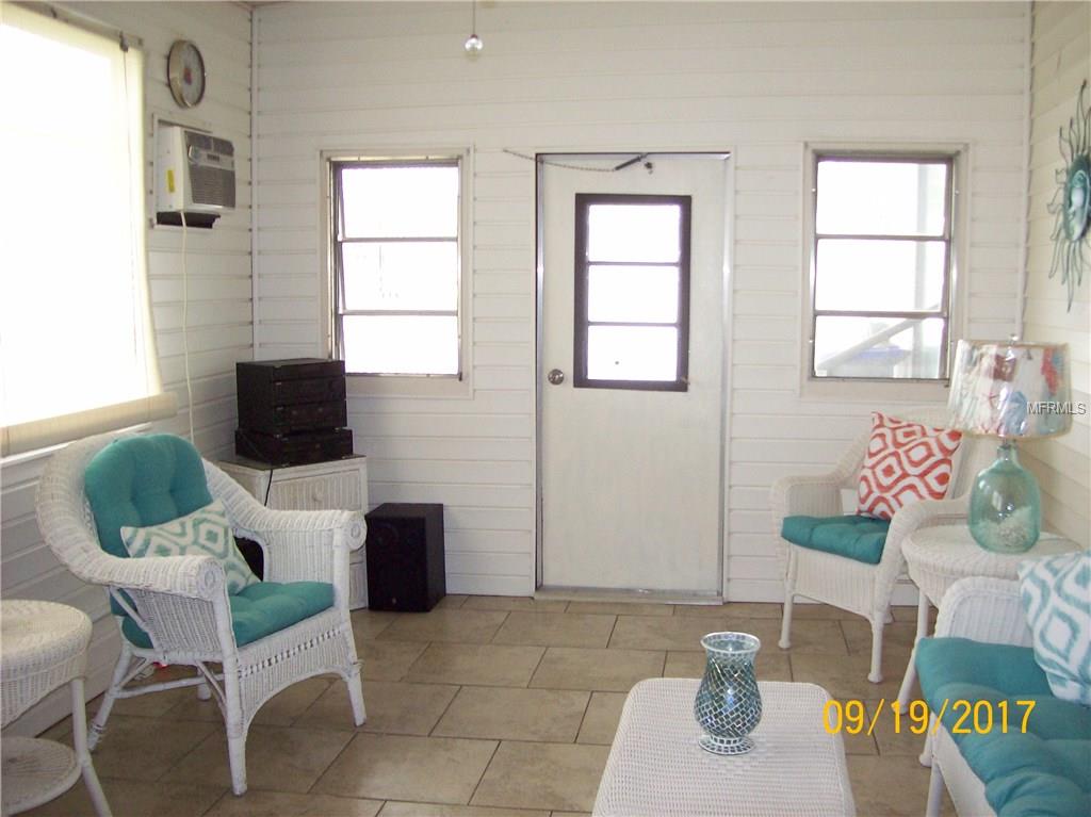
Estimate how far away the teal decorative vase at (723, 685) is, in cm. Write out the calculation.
Edges: (728, 631), (727, 755)
Real span ≈ 24.5 cm
Span in the image = √((728 - 727)² + (755 - 631)²) = 124 px
Focal length ≈ 1130 px
Distance from the camera = focal length × real span / span in the image = 1130 × 24.5 / 124 = 223.3 cm
